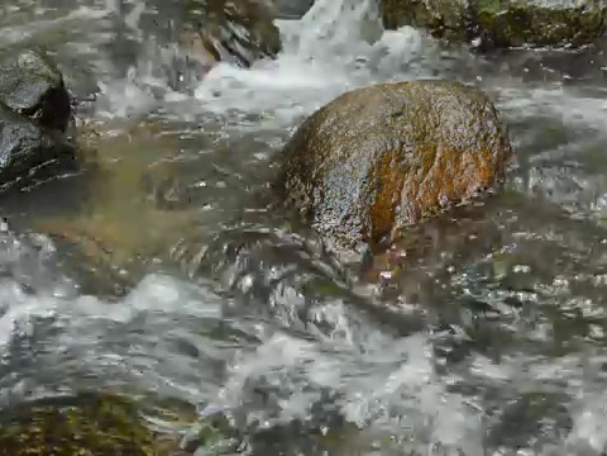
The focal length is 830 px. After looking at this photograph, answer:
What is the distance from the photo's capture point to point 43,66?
575 centimetres

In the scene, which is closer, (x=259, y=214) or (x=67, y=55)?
(x=259, y=214)

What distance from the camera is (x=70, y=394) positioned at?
364cm

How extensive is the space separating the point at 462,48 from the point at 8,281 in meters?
4.18

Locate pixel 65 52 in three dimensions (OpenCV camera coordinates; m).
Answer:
(-1.98, -1.46, 6.87)

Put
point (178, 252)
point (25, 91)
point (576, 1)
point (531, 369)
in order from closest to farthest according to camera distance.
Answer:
point (531, 369) < point (178, 252) < point (25, 91) < point (576, 1)

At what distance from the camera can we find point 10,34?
23.6ft

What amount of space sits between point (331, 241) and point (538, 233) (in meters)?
1.20

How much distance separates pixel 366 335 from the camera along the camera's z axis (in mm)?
4115

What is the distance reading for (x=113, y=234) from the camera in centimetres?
477

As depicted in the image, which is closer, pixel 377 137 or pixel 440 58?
pixel 377 137

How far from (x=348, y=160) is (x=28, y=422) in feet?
7.38

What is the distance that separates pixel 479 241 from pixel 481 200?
371 mm

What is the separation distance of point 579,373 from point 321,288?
133cm

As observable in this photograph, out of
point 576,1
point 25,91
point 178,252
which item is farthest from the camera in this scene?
point 576,1

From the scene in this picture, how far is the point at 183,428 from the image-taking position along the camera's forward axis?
136 inches

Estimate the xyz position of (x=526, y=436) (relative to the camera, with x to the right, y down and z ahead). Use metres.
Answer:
(0.97, 0.90, 3.58)

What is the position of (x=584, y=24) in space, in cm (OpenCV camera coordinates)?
(230, -166, 676)

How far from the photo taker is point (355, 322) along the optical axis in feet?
13.7

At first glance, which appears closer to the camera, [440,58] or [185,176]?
[185,176]

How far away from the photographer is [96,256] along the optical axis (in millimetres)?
4620

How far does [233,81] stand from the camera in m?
6.55

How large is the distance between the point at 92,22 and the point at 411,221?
4139 millimetres
